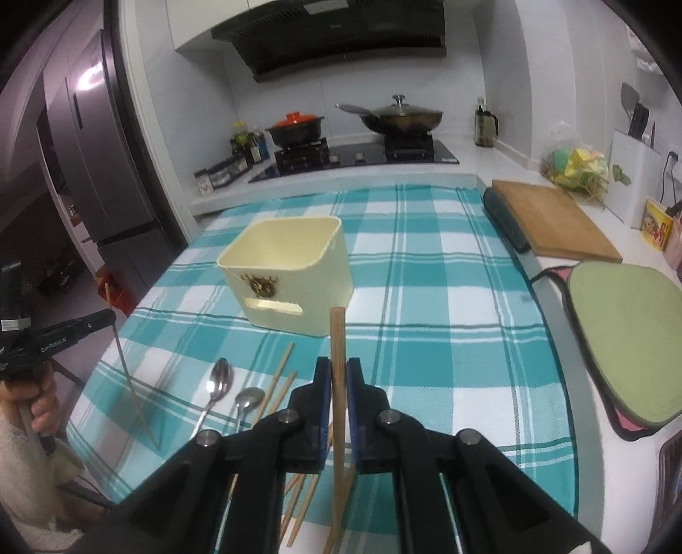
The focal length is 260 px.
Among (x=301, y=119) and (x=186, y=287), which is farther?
(x=301, y=119)

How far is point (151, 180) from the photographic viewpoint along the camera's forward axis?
72.3 cm

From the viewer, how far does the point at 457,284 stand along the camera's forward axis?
391mm

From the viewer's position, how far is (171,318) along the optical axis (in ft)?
1.514

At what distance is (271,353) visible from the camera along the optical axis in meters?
0.361

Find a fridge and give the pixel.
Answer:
(98,162)

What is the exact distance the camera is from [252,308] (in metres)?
0.369

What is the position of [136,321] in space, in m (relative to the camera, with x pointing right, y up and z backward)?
(-0.467, -0.063, -0.479)

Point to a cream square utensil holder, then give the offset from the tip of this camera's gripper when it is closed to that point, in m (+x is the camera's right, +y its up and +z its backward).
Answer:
(294, 272), offset (-0.048, 0.061, -0.163)

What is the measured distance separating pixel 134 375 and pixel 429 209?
733mm

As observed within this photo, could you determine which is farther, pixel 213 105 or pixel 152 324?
pixel 213 105

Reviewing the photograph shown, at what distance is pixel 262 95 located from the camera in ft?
3.285

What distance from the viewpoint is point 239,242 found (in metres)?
0.382

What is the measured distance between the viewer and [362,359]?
32.9 centimetres

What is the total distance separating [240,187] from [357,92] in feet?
2.337

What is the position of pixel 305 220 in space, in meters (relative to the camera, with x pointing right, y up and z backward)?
(-0.047, 0.113, -0.384)

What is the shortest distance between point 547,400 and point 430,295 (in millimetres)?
236

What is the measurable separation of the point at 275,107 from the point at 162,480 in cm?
143.7

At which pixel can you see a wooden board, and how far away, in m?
(554,221), 0.347 m
